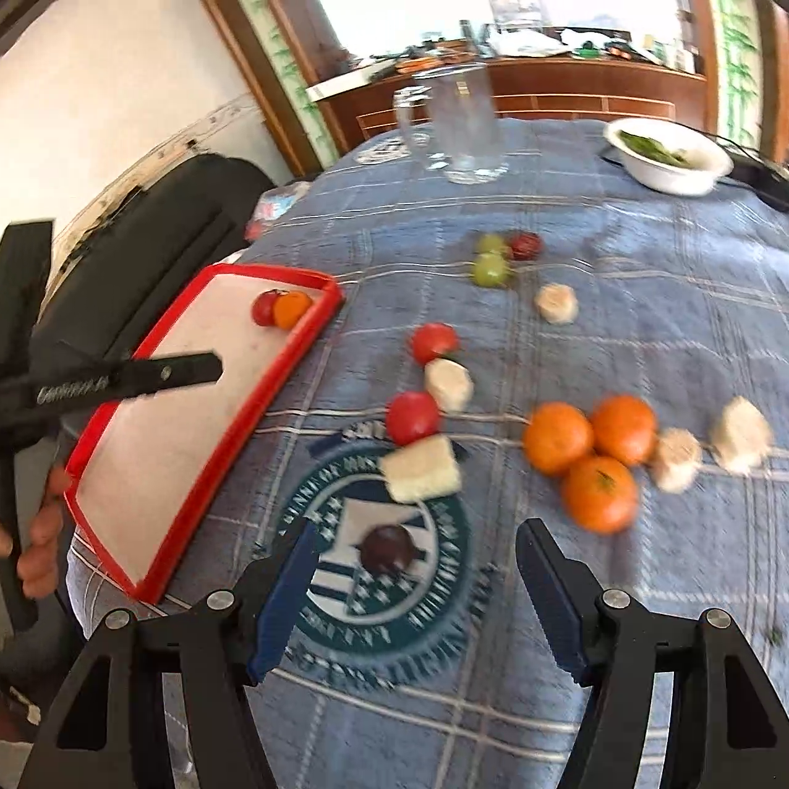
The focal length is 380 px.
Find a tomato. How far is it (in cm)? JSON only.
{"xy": [410, 420], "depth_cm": 20.8}
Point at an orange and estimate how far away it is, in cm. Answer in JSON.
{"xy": [558, 436], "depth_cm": 17.4}
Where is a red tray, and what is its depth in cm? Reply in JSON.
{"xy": [149, 464], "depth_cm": 27.7}
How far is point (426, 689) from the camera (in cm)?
15.3
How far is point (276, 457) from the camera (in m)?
0.249
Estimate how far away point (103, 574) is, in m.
0.226
